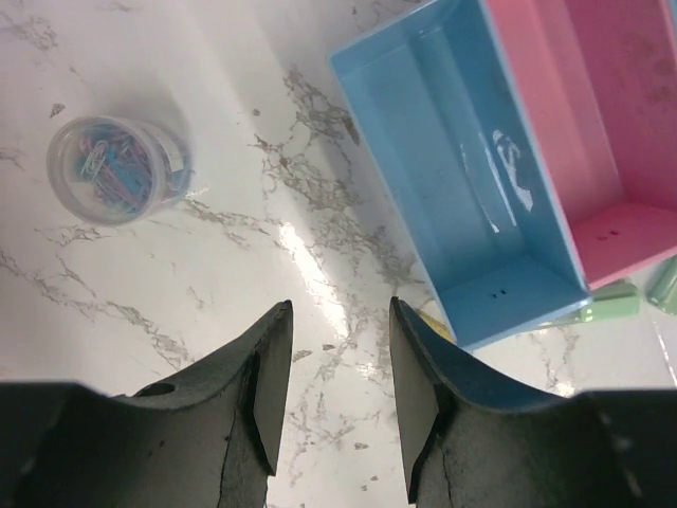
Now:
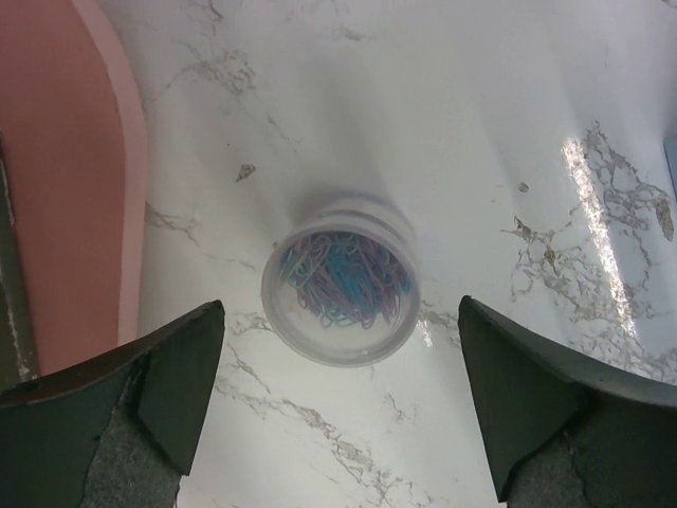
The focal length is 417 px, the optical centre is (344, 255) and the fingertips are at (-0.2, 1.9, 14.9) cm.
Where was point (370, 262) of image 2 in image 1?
[143, 162]
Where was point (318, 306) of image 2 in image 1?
[110, 199]
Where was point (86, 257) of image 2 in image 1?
out of view
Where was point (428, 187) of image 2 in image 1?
[192, 116]
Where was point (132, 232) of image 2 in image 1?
out of view
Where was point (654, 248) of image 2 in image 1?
[350, 151]
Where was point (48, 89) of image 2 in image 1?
out of view
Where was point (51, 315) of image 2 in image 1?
out of view
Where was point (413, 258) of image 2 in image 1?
[187, 169]
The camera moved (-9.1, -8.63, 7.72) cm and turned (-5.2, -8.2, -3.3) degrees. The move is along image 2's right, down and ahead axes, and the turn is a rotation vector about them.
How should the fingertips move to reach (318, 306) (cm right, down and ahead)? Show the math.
Match in image 1: (110, 199)
Lens distortion: small
Without the rotation = (110, 199) rotated by (5.2, 8.2, 3.3) degrees = (184, 154)
Disparity in y = 154 - 306 = -152 px
Pixels from centre = 154 - 255 = -101 px
Depth = (focal length · move down - pixels from centre · move ahead) / disparity = (417 · (-8.63) - (-101) · 7.72) / (-152) = (-3598.71 - (-779.72)) / (-152) = -2818.99 / (-152) = 18.5 cm
Right of the camera = (x - centre x) · depth / focal length = (318 - 344) · 18.5 / 417 = -1.2 cm
Down from the camera = (y - centre y) · depth / focal length = (306 - 255) · 18.5 / 417 = 2.3 cm
From the fingertips = (right, down, depth) - fingertips = (-1.2, 2.3, 18.5) - (-0.2, 1.9, 14.9) = (-1.0, 0.4, 3.6) cm
Would the fingertips close on that exact spot? no
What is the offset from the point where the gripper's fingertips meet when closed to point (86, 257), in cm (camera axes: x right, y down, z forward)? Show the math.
Match in image 1: out of view, so can't triangulate
Depth by eye ≈ 19.1 cm
Right of the camera ≈ -12.0 cm
Down from the camera ≈ 0.1 cm
From the fingertips = (right, down, depth) - fingertips = (-12.0, 0.1, 19.1) - (-0.2, 1.9, 14.9) = (-11.8, -1.8, 4.2) cm
Would the fingertips close on that exact spot? no
